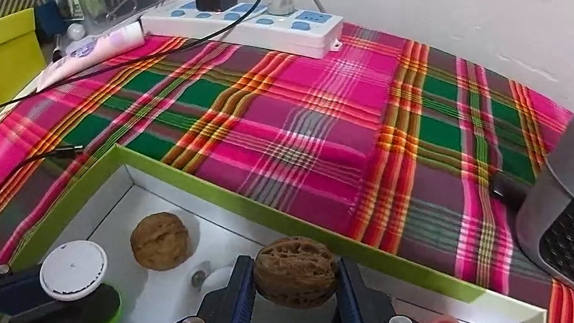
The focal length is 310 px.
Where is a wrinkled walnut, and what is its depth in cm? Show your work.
Pixel: (295, 272)
Edges: (253, 272), (336, 272)
Size in the image = 336 - 253 = 83 px
Real size ≈ 2.9 cm
Distance = focal length · real size / size in the image = 310 · 2.9 / 83 = 10.8 cm
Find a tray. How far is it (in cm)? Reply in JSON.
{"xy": [294, 225], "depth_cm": 12.9}
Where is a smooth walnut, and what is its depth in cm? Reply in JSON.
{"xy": [158, 240], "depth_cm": 13.2}
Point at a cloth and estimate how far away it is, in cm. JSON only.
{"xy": [319, 126], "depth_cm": 21.7}
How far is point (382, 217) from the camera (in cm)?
17.0
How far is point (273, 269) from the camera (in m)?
0.102
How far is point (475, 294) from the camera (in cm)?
10.9
